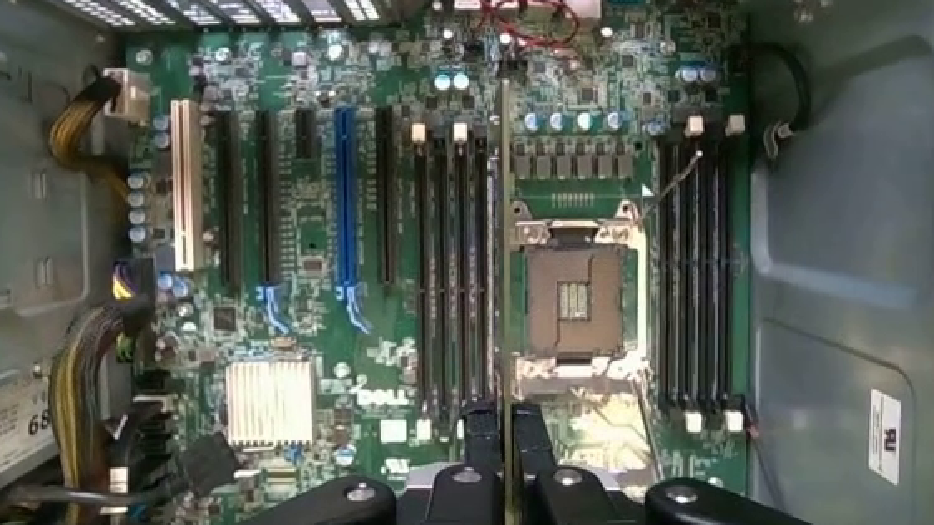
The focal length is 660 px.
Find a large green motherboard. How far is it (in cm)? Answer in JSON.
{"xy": [426, 228], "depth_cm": 33.7}
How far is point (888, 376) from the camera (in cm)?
22.7
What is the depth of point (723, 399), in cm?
33.4
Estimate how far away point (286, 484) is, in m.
0.347
